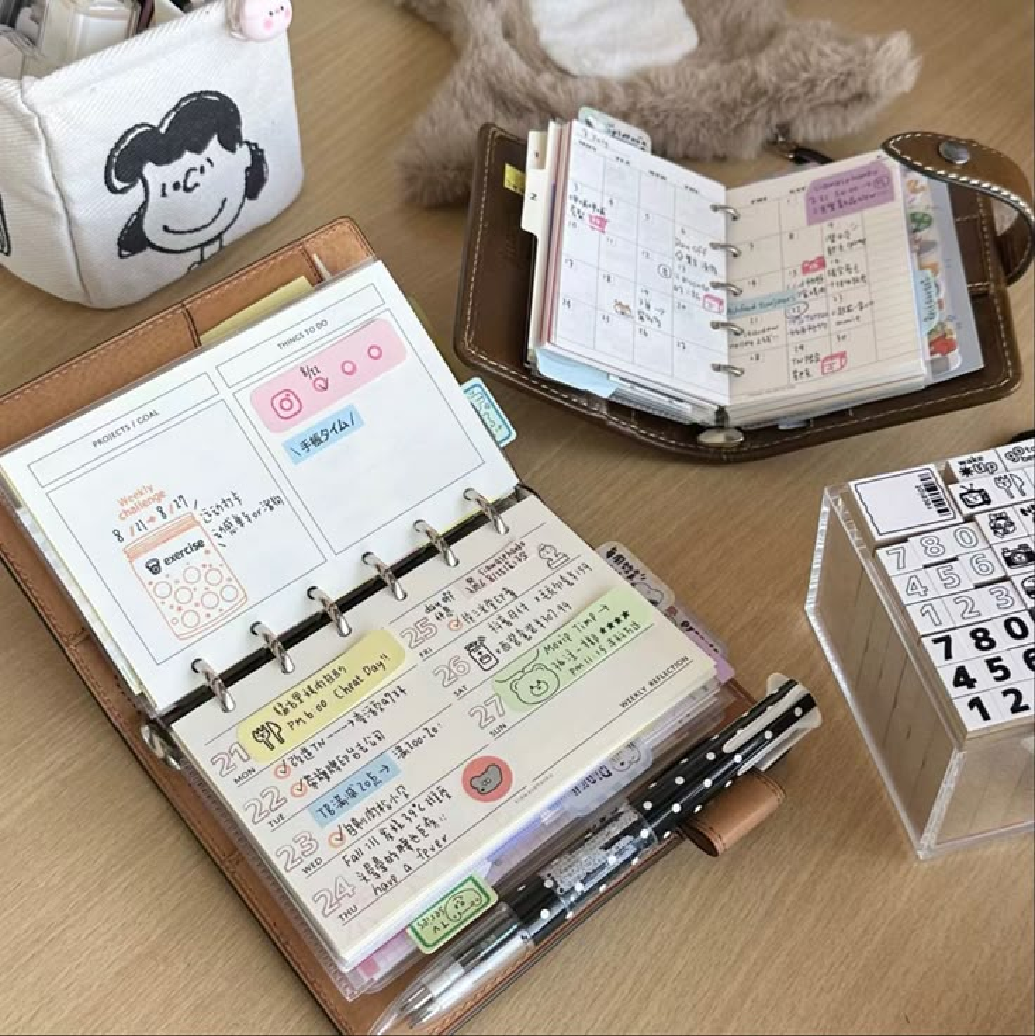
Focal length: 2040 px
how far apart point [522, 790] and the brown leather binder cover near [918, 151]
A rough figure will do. Estimated: 0.25 m.
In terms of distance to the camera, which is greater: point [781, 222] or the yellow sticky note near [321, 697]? Point [781, 222] is further.
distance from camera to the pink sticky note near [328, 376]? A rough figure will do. The depth is 0.62 m.
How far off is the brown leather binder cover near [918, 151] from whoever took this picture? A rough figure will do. Estimated at 0.67 m.
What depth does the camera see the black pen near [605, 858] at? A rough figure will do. Around 0.58 m.
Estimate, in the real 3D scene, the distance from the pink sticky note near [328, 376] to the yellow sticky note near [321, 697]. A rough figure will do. Estimated: 0.10 m.
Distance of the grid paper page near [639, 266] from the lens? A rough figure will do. I'd estimate 0.68 m.
